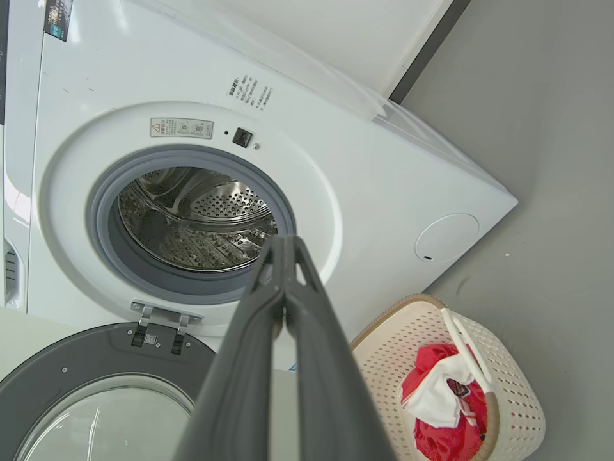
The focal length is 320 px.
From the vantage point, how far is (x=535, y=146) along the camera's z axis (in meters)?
0.586

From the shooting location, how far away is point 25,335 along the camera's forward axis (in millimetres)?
985

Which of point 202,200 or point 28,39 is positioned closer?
point 28,39

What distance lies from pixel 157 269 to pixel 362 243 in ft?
1.306

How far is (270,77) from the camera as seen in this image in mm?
363

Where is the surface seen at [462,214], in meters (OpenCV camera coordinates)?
(0.254, -0.027, 0.544)

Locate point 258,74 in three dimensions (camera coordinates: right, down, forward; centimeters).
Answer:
(-5.8, -18.0, 36.0)

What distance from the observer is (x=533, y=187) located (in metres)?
0.567

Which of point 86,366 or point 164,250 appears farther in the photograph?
point 164,250

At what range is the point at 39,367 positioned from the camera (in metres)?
0.466

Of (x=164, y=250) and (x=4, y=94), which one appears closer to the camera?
(x=4, y=94)

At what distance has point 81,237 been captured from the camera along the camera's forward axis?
0.485 meters

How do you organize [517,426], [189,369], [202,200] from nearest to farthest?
[517,426] → [189,369] → [202,200]

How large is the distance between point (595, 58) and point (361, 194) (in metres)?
0.461

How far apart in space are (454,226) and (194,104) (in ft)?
1.487

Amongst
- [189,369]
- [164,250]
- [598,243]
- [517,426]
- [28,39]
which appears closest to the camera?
[28,39]

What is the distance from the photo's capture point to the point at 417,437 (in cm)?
53.8

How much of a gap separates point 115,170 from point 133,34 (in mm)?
185

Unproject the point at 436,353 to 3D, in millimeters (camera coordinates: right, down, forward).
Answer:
(223, 213, 569)

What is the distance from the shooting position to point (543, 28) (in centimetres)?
64.1

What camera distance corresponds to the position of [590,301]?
17.66 inches

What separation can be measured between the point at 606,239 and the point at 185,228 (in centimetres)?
85.8

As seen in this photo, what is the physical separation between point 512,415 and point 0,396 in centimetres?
71.1
